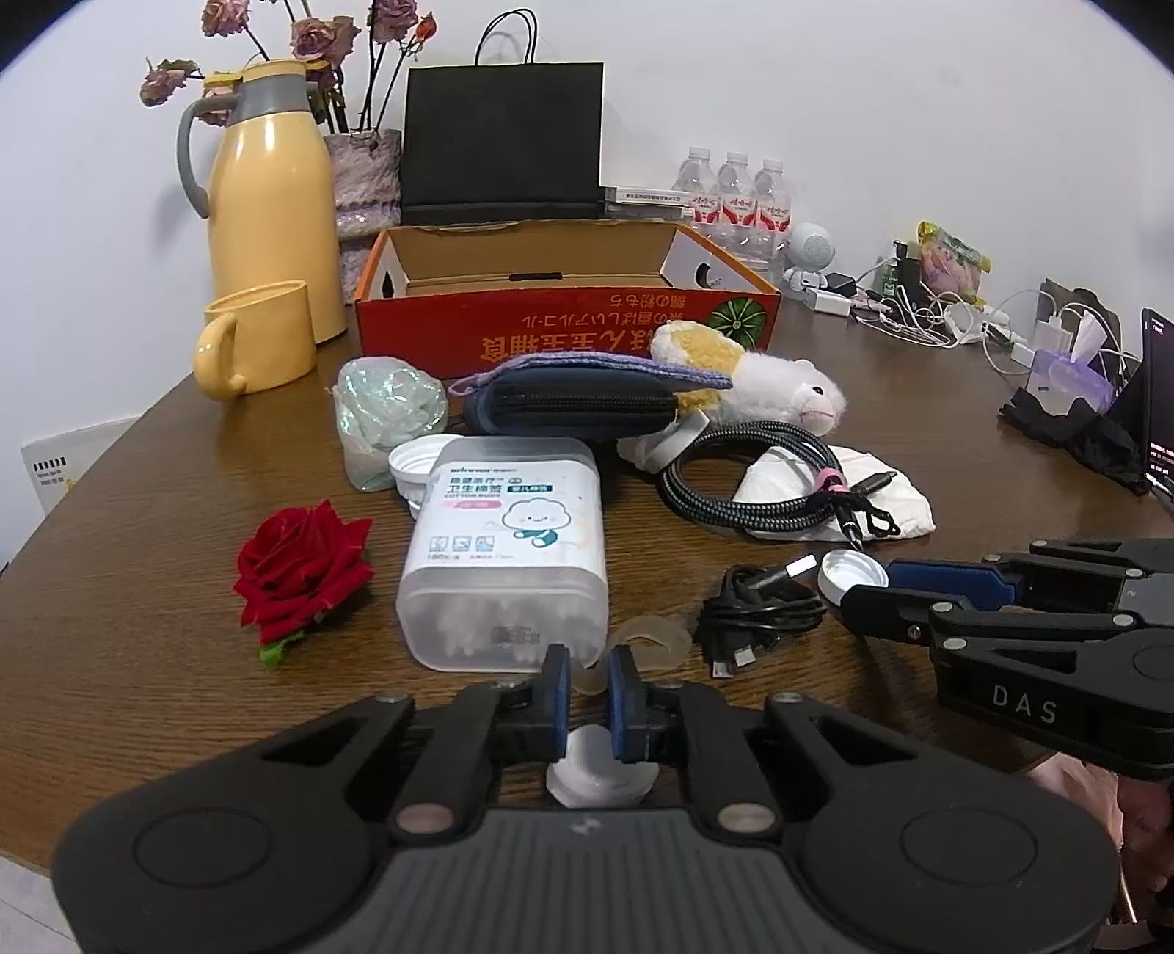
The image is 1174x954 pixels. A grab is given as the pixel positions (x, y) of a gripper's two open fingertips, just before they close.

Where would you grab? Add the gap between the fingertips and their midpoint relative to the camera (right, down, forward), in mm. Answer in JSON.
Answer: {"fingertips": [[704, 572], [812, 669]], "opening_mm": 59, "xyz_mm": [61, 32, 190]}

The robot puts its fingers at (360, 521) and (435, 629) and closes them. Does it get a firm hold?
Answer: No

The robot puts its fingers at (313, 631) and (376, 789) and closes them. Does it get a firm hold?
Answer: No

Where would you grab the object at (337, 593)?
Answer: [[217, 611], [395, 531]]

